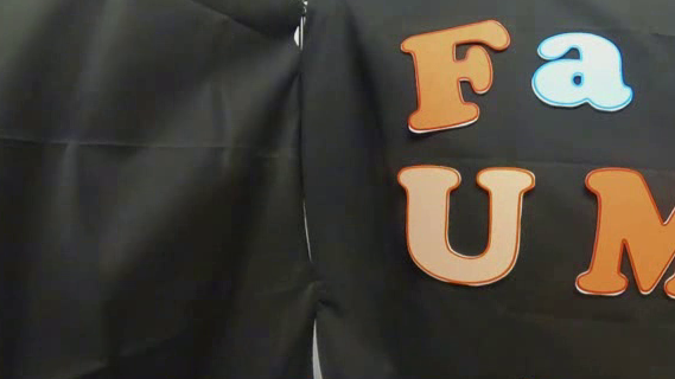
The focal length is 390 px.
How far away from the viewer does pixel (284,192) sit in metres? Reply in plain English.
It's about 1.037 metres away.
How far away from the viewer does pixel (611,34) sit in metres? Reply in plain English.
It's about 0.664 metres away.
How far away from the viewer does pixel (392,159) sit in metres? Reply in plain English.
It's about 0.972 metres away.
How far away from the viewer does pixel (481,288) sit in metres? Reply in plain English.
It's about 0.824 metres away.
How far away from the viewer does pixel (108,355) sit in metres? Reply in plain English.
It's about 0.517 metres away.
